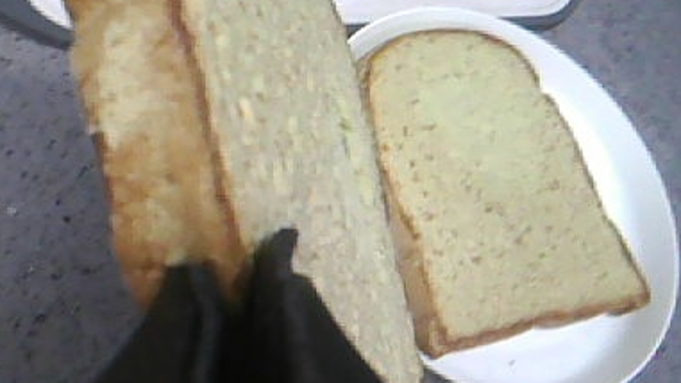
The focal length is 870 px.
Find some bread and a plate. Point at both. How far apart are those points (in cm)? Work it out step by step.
Bread: at (508, 246), depth: about 36.3 cm
Plate: at (576, 362), depth: about 36.9 cm
Difference across the image: about 5.8 cm
Depth difference = 36.9 - 36.3 = 0.6 cm
Straight-line distance = sqrt(difference across the image^2 + depth difference^2) = sqrt(5.8^2 + 0.6^2) = 5.8 cm
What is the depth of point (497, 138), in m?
0.39
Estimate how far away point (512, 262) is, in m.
0.36
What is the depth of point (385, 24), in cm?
39.4
